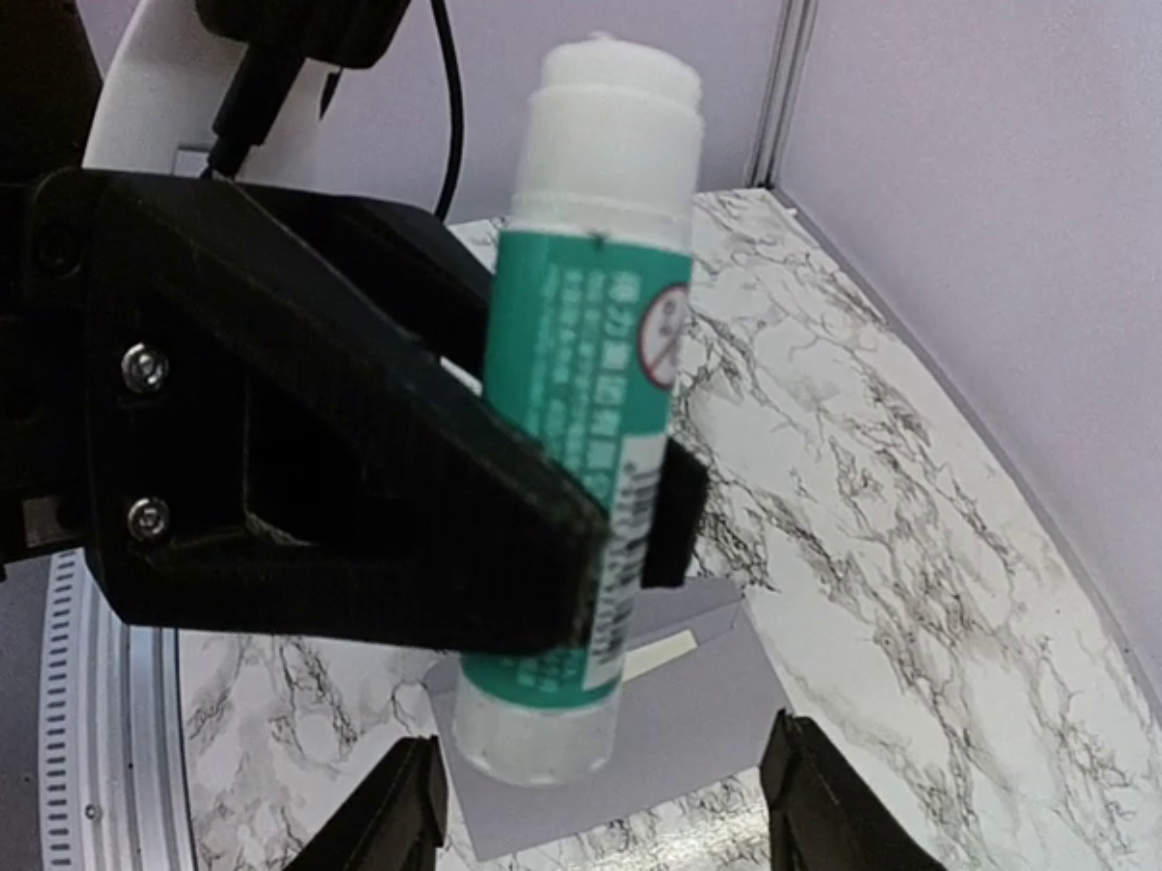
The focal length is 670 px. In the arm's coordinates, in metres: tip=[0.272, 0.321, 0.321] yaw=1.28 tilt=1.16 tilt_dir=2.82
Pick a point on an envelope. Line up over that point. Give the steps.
Envelope: pixel (696, 723)
Going straight down, the gripper lands at: (590, 768)
Gap right in the picture ≈ 0.089 m
Gap up in the picture ≈ 0.092 m
Picture right, in the arm's axes = (cos(yaw), sin(yaw)) = (cos(1.28), sin(1.28)) = (0.287, 0.958)
Picture up, in the arm's axes = (-sin(yaw), cos(yaw)) = (-0.958, 0.287)
Move = gap right × picture right + gap up × picture up = 0.089 × (0.287, 0.958) + 0.092 × (-0.958, 0.287) = (-0.063, 0.112) m
New position = tip + move = (0.272, 0.321) + (-0.063, 0.112) = (0.209, 0.433) m
Length of the move = √((-0.063)² + 0.112²) = 0.129 m
Lined up before moving (within 0.02 m)? 0.129 ≥ 0.02, so no
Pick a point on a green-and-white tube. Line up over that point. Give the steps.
Green-and-white tube: pixel (592, 263)
Going straight down, the gripper lands at: (590, 768)
Gap right in the picture ≈ -0.005 m
Gap up in the picture ≈ 0.027 m
Picture right, in the arm's axes = (cos(yaw), sin(yaw)) = (cos(1.28), sin(1.28)) = (0.287, 0.958)
Picture up, in the arm's axes = (-sin(yaw), cos(yaw)) = (-0.958, 0.287)
Move = gap right × picture right + gap up × picture up = -0.005 × (0.287, 0.958) + 0.027 × (-0.958, 0.287) = (-0.027, 0.003) m
New position = tip + move = (0.272, 0.321) + (-0.027, 0.003) = (0.245, 0.324) m
Length of the move = √((-0.027)² + 0.003²) = 0.027 m
Lined up before moving (within 0.02 m)? 0.027 ≥ 0.02, so no
